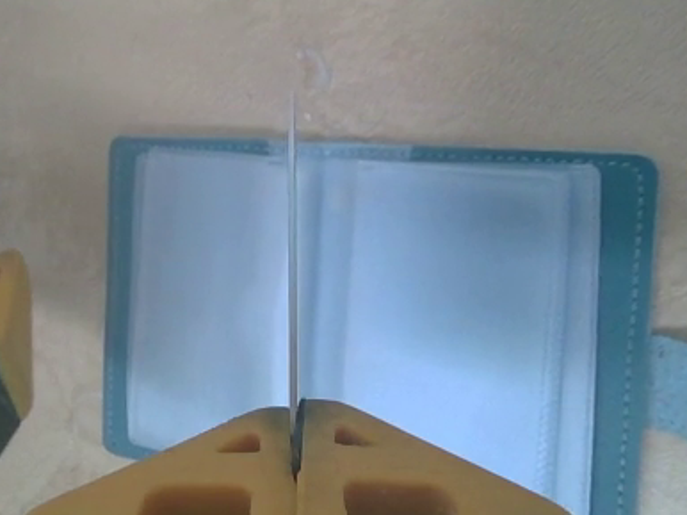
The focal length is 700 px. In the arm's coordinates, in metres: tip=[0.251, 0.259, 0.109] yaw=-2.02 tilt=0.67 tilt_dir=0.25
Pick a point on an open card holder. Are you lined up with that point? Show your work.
Open card holder: pixel (444, 298)
Going straight down, the gripper lands at: (475, 330)
Gap right in the image ≈ -0.009 m
Gap up in the image ≈ 0.008 m
Image right, in the arm's axes = (cos(yaw), sin(yaw)) = (cos(-2.02), sin(-2.02)) = (-0.434, -0.901)
Image up, in the arm's axes = (-sin(yaw), cos(yaw)) = (0.901, -0.434)
Move = gap right · image right + gap up · image up = -0.009 · (-0.434, -0.901) + 0.008 · (0.901, -0.434) = (0.011, 0.005) m
New position = tip + move = (0.251, 0.259) + (0.011, 0.005) = (0.262, 0.264) m
Length of the move = √(0.011² + 0.005²) = 0.012 m
Lined up (within 0.02 m)? 0.012 < 0.02, so yes
